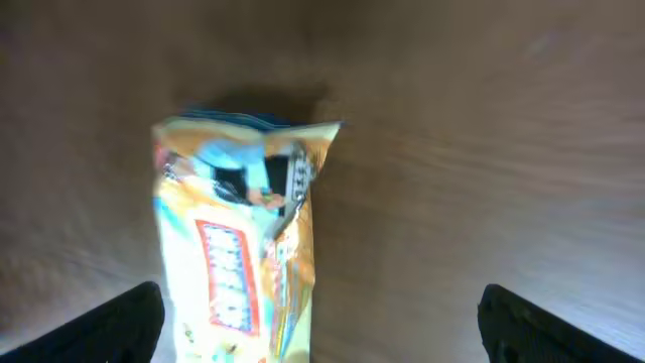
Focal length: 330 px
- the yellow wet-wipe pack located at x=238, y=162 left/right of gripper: left
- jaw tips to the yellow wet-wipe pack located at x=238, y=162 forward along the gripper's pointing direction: 10 cm
